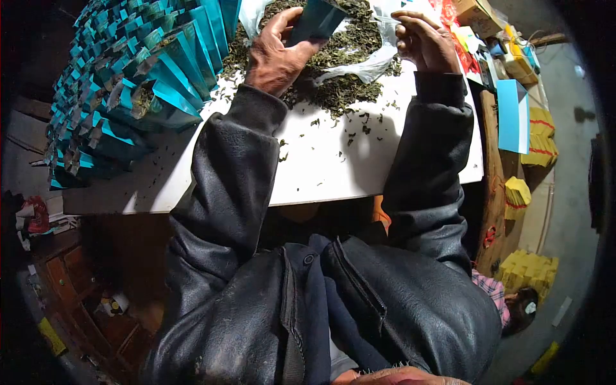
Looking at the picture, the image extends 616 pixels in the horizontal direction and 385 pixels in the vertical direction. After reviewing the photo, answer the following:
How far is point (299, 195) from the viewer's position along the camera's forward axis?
11.76 inches

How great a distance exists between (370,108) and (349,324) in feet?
1.02

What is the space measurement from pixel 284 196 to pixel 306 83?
182 mm

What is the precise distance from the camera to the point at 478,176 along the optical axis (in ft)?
1.10

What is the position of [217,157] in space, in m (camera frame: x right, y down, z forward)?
(-0.098, -0.030, 0.203)

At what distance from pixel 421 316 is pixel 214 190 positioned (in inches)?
9.98

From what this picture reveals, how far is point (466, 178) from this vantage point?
1.094 ft

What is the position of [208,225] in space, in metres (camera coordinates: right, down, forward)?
(-0.112, 0.048, 0.208)

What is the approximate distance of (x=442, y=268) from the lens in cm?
18.4

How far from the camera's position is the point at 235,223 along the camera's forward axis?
218 millimetres

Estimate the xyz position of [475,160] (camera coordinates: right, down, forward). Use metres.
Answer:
(0.403, -0.057, 0.333)

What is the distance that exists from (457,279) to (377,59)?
0.35m

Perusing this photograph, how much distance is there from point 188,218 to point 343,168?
235mm

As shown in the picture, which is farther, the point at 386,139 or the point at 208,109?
the point at 386,139

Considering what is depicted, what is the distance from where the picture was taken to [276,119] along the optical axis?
8.76 inches

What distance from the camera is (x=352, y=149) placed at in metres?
0.30

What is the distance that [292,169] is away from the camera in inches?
11.69

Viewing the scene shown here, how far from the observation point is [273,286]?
19.9 centimetres

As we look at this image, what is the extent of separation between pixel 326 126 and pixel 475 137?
38.4 cm
